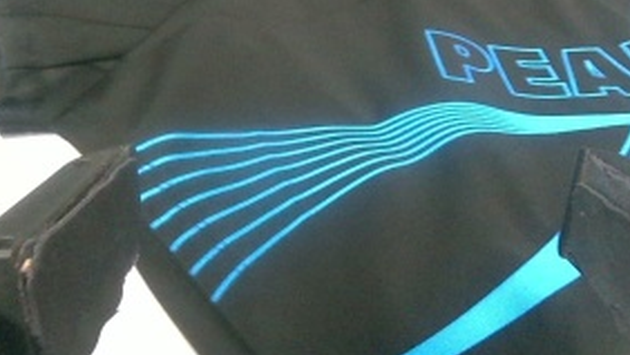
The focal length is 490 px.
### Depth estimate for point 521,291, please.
15.3 cm.

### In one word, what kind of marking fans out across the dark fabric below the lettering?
Stripes

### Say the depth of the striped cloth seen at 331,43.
22.6 cm.

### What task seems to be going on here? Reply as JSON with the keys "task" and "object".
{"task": "handling or folding fabric", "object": "black cloth with printed design"}

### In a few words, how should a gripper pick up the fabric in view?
Pinch a fold or edge gently.

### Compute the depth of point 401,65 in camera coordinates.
21.7 cm.

